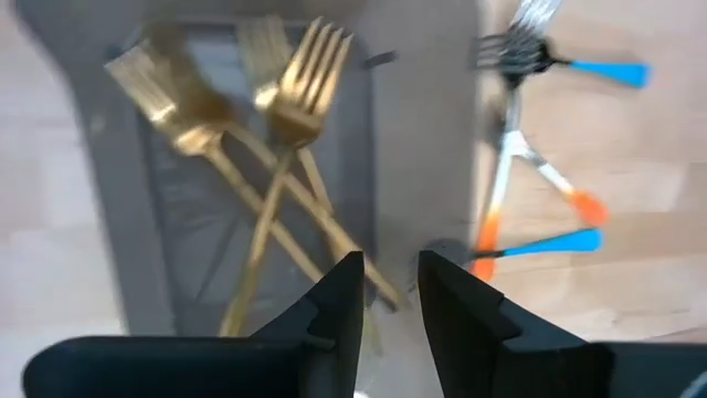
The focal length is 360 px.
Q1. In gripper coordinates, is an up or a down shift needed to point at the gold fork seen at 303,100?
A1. Up.

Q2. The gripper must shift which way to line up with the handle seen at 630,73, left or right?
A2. Right.

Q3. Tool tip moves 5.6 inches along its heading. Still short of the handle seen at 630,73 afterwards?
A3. Yes.

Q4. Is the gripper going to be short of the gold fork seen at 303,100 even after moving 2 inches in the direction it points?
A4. Yes.

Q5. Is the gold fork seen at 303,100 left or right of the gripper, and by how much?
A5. Left by 1.5 inches.

